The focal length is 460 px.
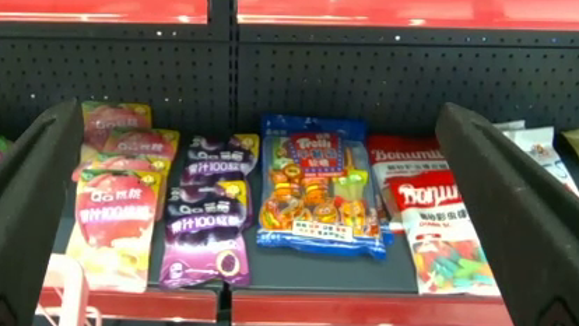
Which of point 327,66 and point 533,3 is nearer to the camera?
point 533,3

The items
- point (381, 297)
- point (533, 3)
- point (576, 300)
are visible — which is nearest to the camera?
point (576, 300)

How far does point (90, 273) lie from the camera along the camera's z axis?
0.530 metres

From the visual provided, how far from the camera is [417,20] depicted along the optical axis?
0.914 feet

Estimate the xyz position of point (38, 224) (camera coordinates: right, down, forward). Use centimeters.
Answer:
(-5.2, 1.3, 9.0)

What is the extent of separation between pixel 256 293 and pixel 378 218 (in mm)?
196

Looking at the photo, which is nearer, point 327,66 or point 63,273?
point 63,273

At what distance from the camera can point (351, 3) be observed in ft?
0.885

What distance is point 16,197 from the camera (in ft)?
0.274

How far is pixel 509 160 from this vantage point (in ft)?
0.361

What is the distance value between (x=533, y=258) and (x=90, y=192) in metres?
0.576

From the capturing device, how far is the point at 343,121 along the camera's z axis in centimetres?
71.5

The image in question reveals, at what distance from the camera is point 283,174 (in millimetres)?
638

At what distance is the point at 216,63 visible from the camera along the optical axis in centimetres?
64.1

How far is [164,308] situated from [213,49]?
0.349 metres

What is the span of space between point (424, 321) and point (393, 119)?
0.984 feet

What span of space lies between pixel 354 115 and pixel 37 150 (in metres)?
0.651

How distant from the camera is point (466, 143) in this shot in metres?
0.119

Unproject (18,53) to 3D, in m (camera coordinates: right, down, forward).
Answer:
(-0.388, -0.157, 0.600)

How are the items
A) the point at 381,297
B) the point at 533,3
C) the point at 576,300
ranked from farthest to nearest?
the point at 381,297
the point at 533,3
the point at 576,300

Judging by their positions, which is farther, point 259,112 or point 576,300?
point 259,112

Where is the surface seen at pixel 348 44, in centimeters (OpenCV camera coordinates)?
(8.3, -16.6, 64.0)
